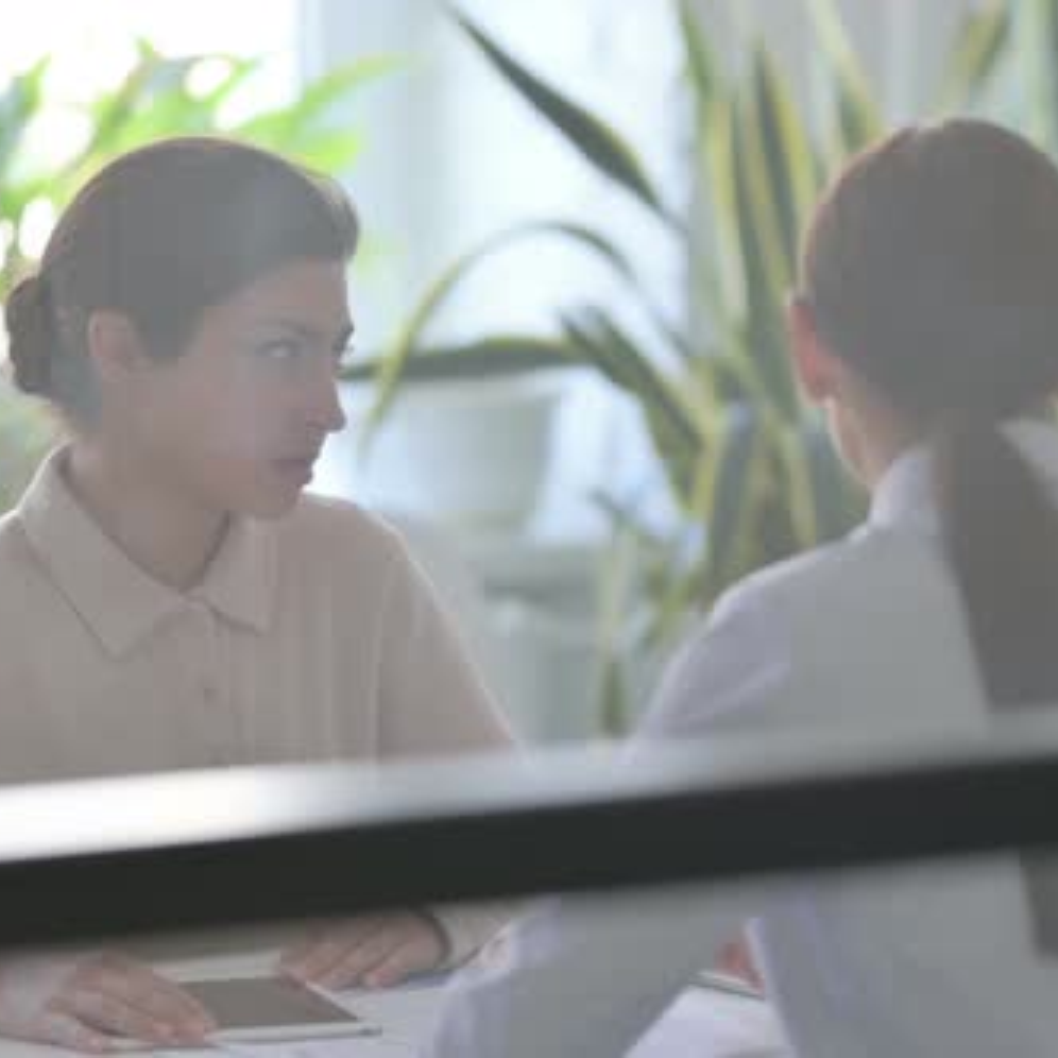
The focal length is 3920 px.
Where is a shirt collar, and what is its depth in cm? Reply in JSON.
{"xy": [125, 581], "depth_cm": 261.6}
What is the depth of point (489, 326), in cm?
256.9
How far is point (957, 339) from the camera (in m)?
2.767
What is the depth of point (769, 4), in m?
2.698
